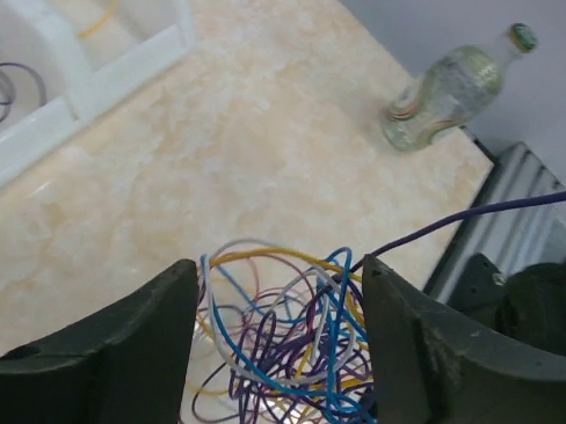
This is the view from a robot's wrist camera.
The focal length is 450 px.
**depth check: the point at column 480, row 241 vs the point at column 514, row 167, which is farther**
point at column 514, row 167

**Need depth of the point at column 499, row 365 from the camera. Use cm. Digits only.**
6

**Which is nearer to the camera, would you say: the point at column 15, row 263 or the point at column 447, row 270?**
point at column 15, row 263

